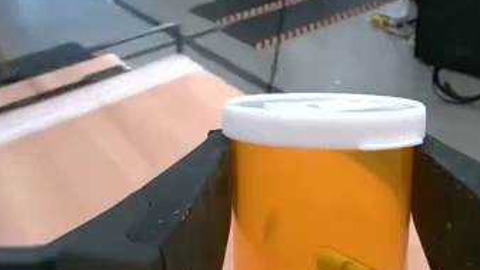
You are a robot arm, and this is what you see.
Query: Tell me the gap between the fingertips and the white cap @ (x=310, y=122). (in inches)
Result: 1.0
